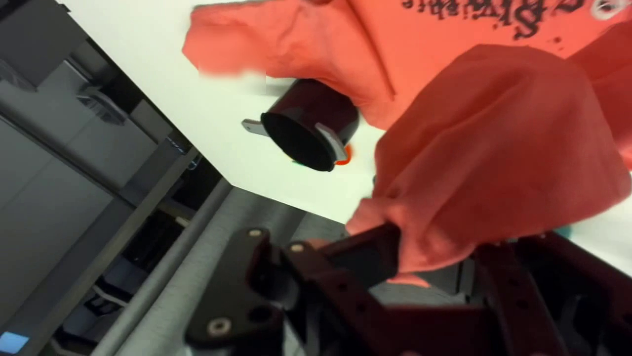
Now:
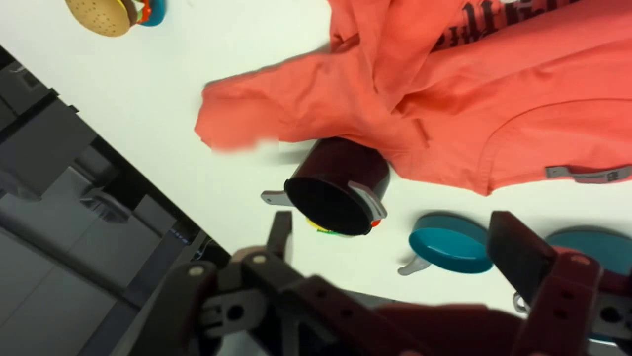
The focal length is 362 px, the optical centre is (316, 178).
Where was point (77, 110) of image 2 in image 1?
[68, 9]
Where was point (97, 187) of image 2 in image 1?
[94, 85]
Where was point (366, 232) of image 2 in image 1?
[330, 170]
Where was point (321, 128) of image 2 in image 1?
[299, 68]
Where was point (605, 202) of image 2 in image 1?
hidden
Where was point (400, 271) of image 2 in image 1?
hidden
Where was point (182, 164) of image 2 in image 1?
[173, 80]
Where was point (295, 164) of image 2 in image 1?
[276, 97]
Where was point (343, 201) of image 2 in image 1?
[312, 140]
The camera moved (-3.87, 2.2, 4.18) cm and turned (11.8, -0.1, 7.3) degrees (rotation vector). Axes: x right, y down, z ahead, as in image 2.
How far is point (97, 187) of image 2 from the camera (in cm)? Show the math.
Match in image 1: (94, 85)
Lens distortion: small
With the camera's turn undone = (94, 85) rotated by (-11.8, 0.1, -7.3) degrees = (95, 189)
Disparity in x = 95 - 97 = -2 px, too small to triangulate
Depth ≈ 247.5 cm
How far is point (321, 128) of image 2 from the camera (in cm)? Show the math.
Match in image 1: (299, 68)
Lens distortion: small
With the camera's turn undone = (299, 68) rotated by (-11.8, 0.1, -7.3) degrees = (292, 148)
Disparity in x = 292 - 321 = -29 px
Pixels from centre = 292 - 316 = -24 px
Depth = (focal length * move right - pixels from centre * move ahead) / disparity = (362 * (-3.87) - (-24) * 4.18) / (-29) = (-1400.94 - (-100.32)) / (-29) = -1300.62 / (-29) = 44.8 cm
